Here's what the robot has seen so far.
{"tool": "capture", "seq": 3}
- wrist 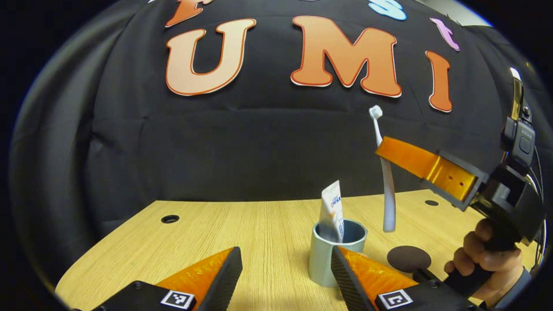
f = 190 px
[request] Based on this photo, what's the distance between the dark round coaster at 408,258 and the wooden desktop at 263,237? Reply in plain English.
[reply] Straight-line distance, the dark round coaster at 408,258 to the wooden desktop at 263,237: 33.4 centimeters.
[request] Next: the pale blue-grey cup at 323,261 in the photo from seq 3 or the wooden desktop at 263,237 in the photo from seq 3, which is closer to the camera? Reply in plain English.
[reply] When the pale blue-grey cup at 323,261 in the photo from seq 3 and the wooden desktop at 263,237 in the photo from seq 3 are compared by distance to the camera, the closer is the pale blue-grey cup.
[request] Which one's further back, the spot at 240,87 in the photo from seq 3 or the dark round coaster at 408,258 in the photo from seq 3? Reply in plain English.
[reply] Ranking the spot at 240,87 in the photo from seq 3 and the dark round coaster at 408,258 in the photo from seq 3 by depth, the farther comes out as the spot at 240,87 in the photo from seq 3.
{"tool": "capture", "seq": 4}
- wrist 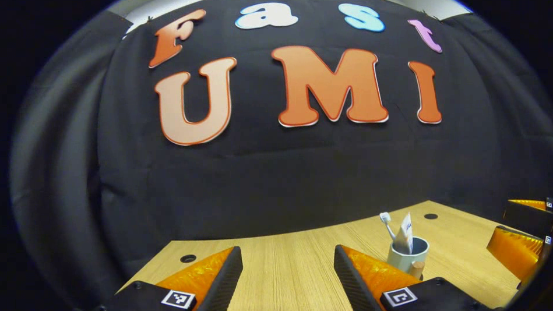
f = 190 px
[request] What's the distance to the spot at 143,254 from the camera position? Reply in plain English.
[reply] From where the picture was taken, the spot at 143,254 is about 60.9 centimeters away.
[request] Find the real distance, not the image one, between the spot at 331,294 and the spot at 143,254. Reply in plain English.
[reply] The 3D distance between the spot at 331,294 and the spot at 143,254 comes to 87.3 centimeters.
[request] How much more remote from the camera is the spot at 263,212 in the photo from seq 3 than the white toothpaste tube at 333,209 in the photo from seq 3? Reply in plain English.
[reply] The spot at 263,212 in the photo from seq 3 sits deeper in the scene than the white toothpaste tube at 333,209 in the photo from seq 3, by 30.6 centimeters.
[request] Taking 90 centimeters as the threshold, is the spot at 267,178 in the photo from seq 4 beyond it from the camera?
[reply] No.
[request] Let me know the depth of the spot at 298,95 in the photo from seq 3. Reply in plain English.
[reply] Relative to the camera, the spot at 298,95 in the photo from seq 3 sits at a depth of 52.4 centimeters.
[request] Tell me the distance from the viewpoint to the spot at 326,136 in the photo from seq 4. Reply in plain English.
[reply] The camera sees the spot at 326,136 in the photo from seq 4 at a depth of 58.5 centimeters.
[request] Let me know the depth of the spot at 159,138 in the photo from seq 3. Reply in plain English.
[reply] The estimated depth of the spot at 159,138 in the photo from seq 3 from the camera is 54.6 centimeters.
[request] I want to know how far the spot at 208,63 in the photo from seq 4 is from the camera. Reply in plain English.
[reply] Seen from the camera, the spot at 208,63 in the photo from seq 4 lies at a depth of 56.8 centimeters.
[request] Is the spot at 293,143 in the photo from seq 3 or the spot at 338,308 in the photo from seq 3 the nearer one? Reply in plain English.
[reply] Looking at the spot at 293,143 in the photo from seq 3 and the spot at 338,308 in the photo from seq 3, the camera sits closer to the spot at 338,308 in the photo from seq 3.
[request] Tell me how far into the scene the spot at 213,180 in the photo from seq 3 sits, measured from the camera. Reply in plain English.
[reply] The spot at 213,180 in the photo from seq 3 lies at roughly 57.9 centimeters from the camera.
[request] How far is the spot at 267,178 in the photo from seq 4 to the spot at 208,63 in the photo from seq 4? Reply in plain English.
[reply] The 3D distance between the spot at 267,178 in the photo from seq 4 and the spot at 208,63 in the photo from seq 4 comes to 51.7 centimeters.
